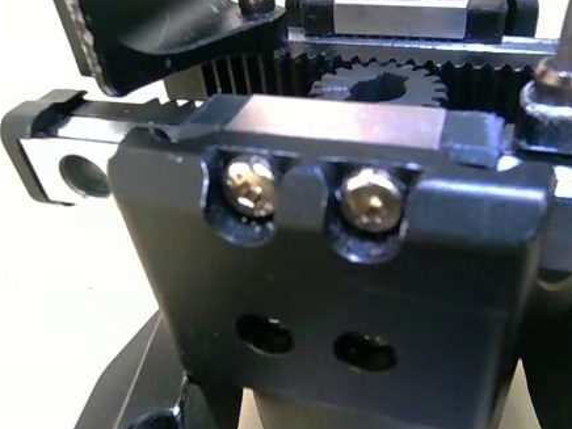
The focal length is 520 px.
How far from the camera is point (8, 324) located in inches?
4.56

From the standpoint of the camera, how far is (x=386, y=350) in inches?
2.06

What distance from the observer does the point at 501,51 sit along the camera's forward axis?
2.44 inches

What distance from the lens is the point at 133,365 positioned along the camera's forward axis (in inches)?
2.63

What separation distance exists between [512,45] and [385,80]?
0.02m

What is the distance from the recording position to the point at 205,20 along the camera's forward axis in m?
0.07

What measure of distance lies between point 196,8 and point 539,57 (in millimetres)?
45

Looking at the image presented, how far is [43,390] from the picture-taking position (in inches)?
4.02

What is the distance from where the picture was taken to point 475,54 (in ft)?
0.21

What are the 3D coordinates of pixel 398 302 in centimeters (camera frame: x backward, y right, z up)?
(-4.7, 1.0, -0.8)

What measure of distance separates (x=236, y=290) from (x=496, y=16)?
0.149ft

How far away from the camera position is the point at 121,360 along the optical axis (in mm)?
68

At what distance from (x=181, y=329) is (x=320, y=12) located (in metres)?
0.04

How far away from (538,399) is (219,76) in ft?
0.21

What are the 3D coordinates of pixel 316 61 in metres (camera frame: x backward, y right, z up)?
(-0.067, 0.004, 0.020)

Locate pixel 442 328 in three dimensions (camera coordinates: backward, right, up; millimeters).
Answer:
(-48, 15, -11)

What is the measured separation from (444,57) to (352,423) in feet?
0.16

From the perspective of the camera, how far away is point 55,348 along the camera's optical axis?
0.11 meters
